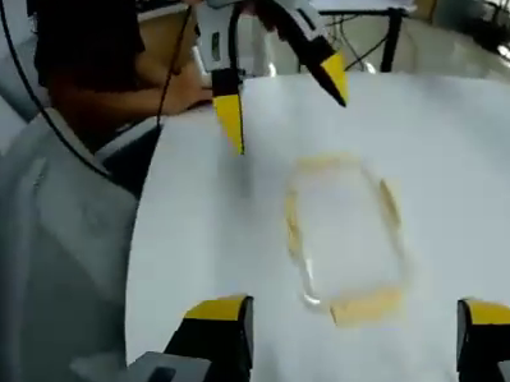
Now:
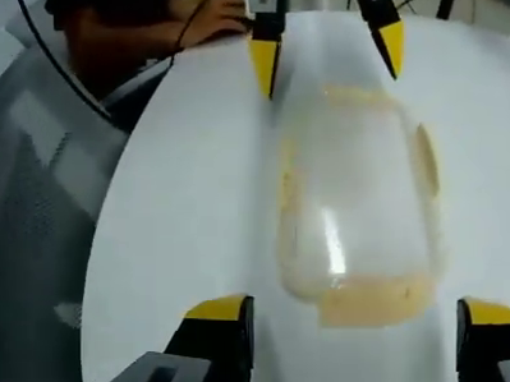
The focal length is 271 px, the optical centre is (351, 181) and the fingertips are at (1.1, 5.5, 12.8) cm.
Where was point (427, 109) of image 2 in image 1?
[381, 156]
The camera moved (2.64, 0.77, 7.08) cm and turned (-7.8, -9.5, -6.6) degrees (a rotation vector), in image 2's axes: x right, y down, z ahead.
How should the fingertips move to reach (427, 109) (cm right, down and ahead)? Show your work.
Same point in image 1: (381, 156)
Lens distortion: too large to triangulate
Depth: about 25.8 cm
Right of the camera: about 7.6 cm
Down from the camera: about -7.3 cm
Offset = (right, down, depth) - fingertips = (7.6, -7.3, 25.8) - (1.1, 5.5, 12.8) = (6.5, -12.8, 13.0) cm
If I closed now, would that point be between the fingertips? no
